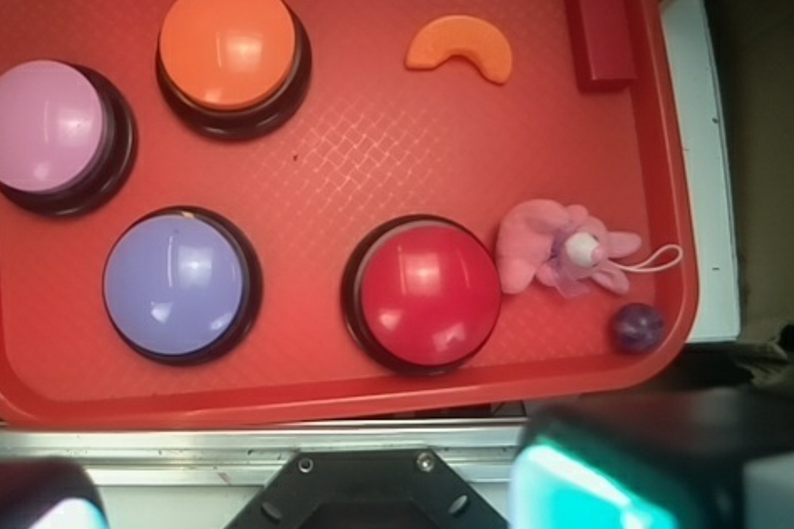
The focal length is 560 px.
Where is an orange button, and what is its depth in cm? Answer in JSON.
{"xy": [228, 44], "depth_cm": 29.2}
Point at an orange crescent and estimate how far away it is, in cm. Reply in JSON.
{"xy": [461, 47], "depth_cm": 31.7}
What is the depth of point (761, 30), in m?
0.309
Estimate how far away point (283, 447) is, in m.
0.307
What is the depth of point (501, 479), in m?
0.303
